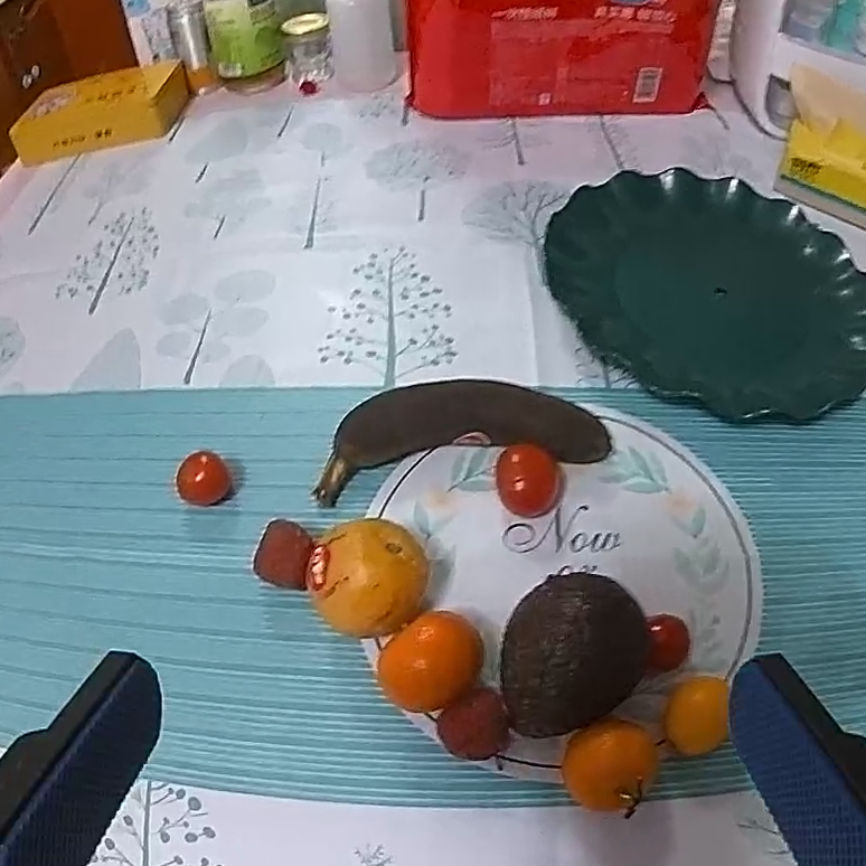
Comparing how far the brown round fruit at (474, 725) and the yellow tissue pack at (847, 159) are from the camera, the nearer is the brown round fruit.
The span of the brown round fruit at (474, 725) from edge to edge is 29 millimetres.
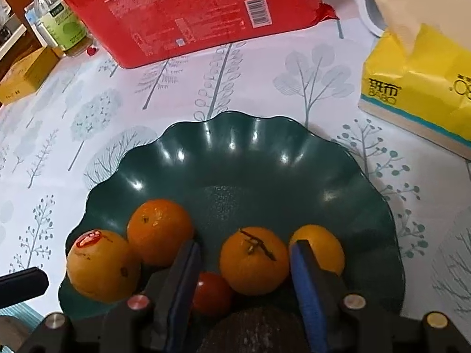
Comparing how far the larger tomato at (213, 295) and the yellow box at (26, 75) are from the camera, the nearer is the larger tomato.
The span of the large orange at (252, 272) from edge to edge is 39 millimetres.
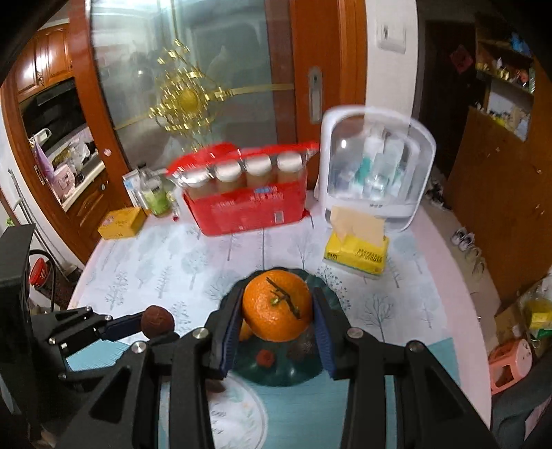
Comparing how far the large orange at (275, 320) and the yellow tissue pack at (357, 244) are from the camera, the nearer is the large orange.
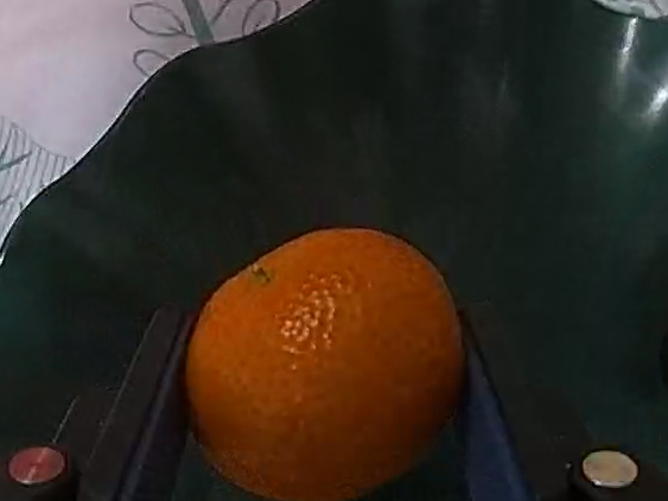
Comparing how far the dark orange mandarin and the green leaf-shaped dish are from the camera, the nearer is the dark orange mandarin.
